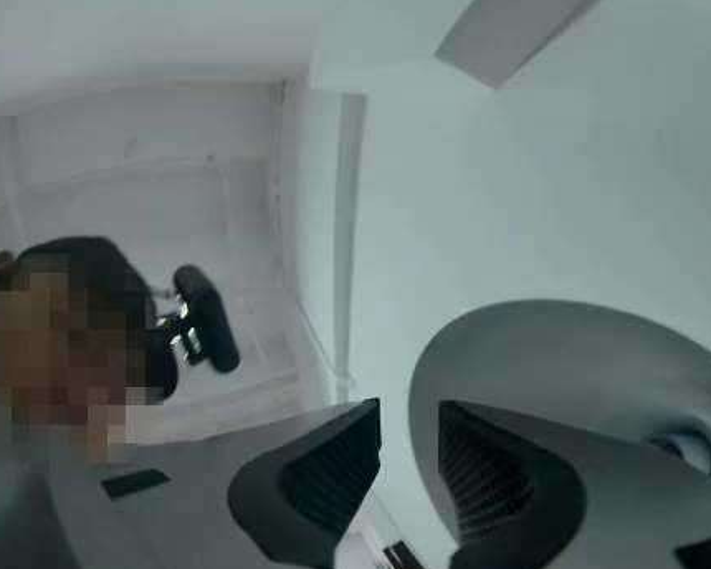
Between the spot at (x=252, y=349) and the spot at (x=539, y=105), the lens is nearest to the spot at (x=539, y=105).
The spot at (x=399, y=422) has a depth from the camera of 78.6 centimetres.
The spot at (x=212, y=88) lies at roughly 104.9 centimetres from the camera.
The spot at (x=538, y=224) has a depth from the camera of 27.1 centimetres.
